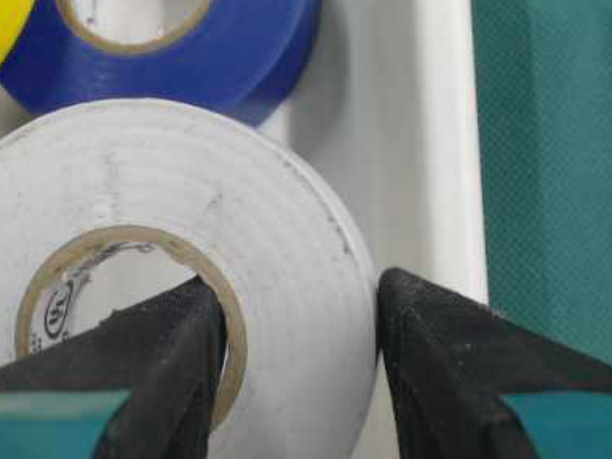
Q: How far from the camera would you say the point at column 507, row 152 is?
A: Its depth is about 0.219 m.
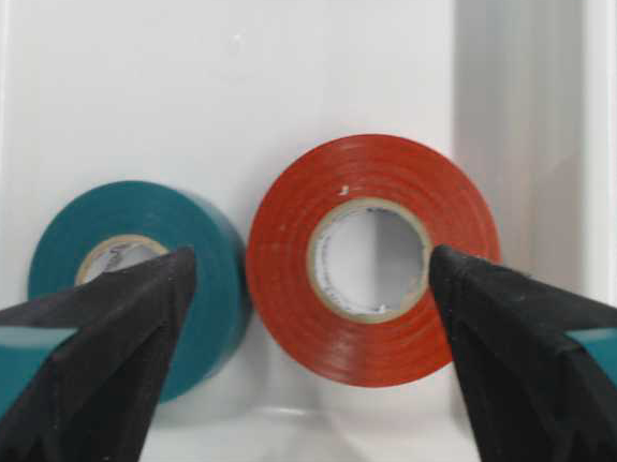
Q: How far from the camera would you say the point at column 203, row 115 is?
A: Its depth is about 0.232 m.
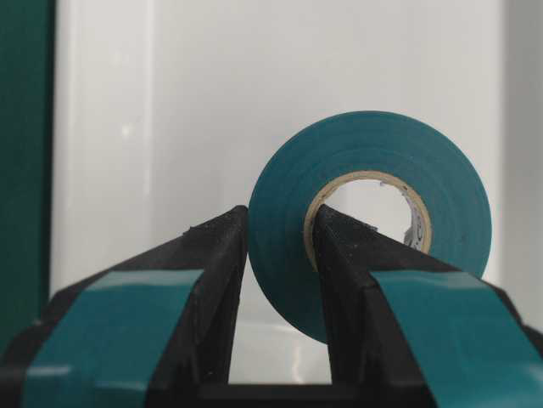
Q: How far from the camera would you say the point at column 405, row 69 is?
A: Its depth is about 0.234 m.
